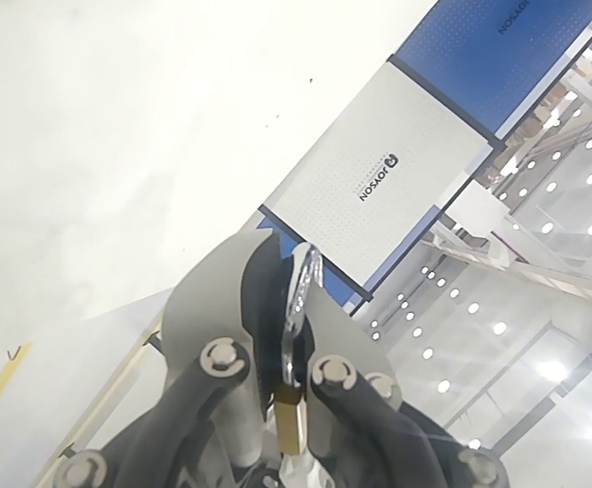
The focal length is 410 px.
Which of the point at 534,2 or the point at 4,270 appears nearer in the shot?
the point at 4,270

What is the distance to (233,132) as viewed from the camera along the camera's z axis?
1.207 feet

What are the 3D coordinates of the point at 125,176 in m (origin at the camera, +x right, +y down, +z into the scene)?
(-0.113, -0.045, 0.274)

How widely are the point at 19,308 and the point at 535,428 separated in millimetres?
6976

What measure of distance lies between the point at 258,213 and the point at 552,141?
624.4 centimetres

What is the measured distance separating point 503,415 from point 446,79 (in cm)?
562.5

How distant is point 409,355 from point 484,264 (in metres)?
2.35

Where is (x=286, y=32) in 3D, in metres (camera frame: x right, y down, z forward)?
(-0.007, -0.158, 0.313)

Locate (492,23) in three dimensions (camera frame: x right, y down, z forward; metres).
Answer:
(1.373, -1.541, 2.895)

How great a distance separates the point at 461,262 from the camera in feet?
26.70

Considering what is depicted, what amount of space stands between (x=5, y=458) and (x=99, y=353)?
921 millimetres

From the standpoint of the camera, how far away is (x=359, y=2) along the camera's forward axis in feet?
1.26

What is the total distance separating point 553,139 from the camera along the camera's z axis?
706.9 cm

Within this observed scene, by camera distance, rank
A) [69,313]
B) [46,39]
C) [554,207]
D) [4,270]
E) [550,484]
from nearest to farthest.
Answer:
[46,39] → [4,270] → [69,313] → [550,484] → [554,207]

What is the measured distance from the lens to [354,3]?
378 millimetres

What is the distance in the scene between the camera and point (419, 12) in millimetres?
580

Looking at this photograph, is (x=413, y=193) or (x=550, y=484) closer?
(x=413, y=193)

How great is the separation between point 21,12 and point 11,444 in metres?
3.25

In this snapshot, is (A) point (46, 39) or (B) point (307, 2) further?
(B) point (307, 2)

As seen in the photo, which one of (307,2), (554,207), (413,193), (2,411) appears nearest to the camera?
(307,2)

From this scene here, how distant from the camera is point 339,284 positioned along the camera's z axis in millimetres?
3224

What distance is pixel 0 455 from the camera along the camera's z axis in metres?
2.44

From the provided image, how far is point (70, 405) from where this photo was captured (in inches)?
118.10
